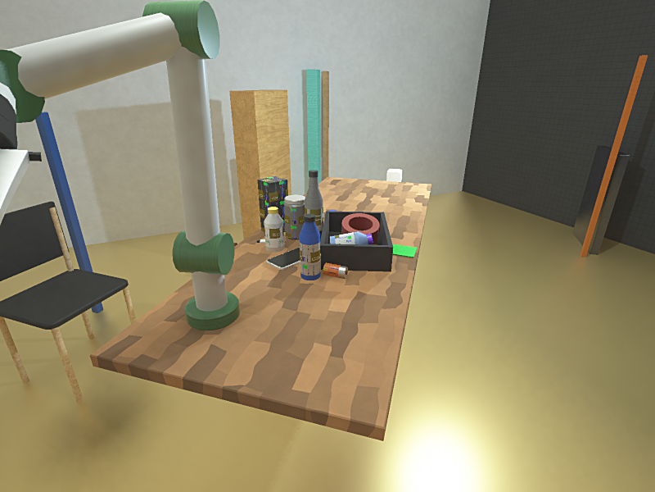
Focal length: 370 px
farther from camera: the point at column 195, row 309 than the battery at column 335, row 271? Return a boolean. Answer: False
am i right that the point at column 9, row 166 is further from camera than the bottle at column 309, row 249
Return a boolean. Answer: False
The phone at column 286, row 260 or the point at column 238, row 155: which one is nearer the camera? Answer: The phone at column 286, row 260 is nearer the lens.
